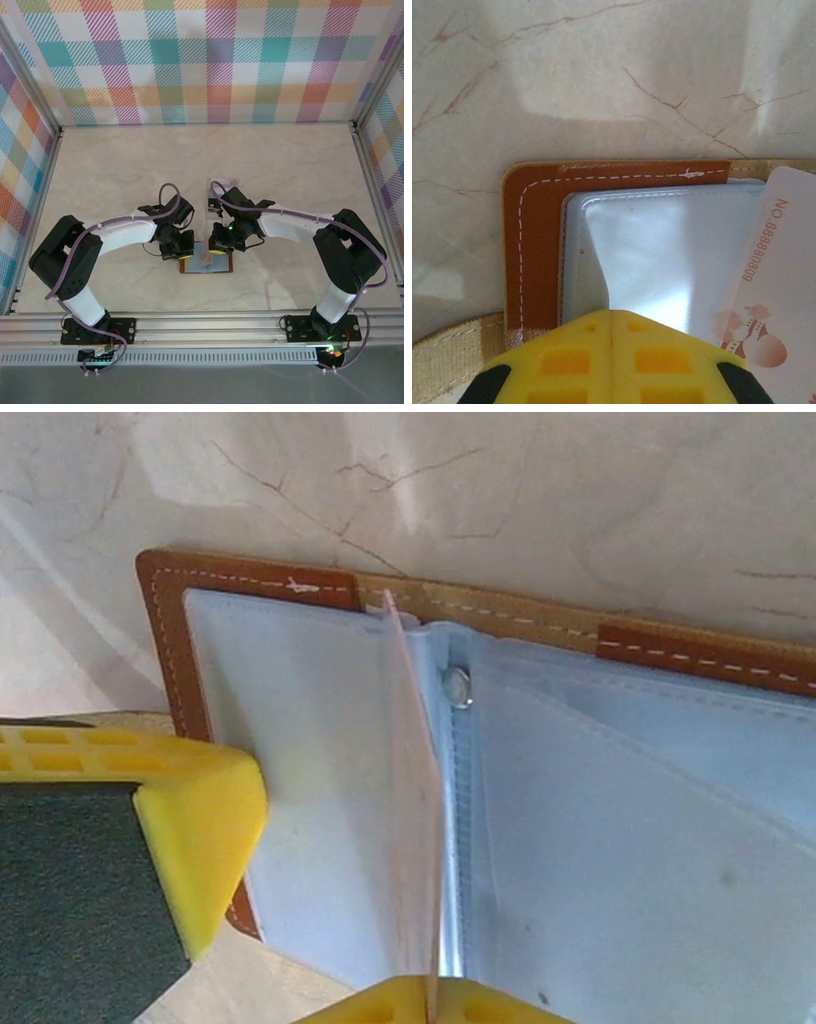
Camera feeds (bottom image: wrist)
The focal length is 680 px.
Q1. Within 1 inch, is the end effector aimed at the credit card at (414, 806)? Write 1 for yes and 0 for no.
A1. 1

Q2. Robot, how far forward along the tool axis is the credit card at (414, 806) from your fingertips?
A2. 3.0 centimeters.

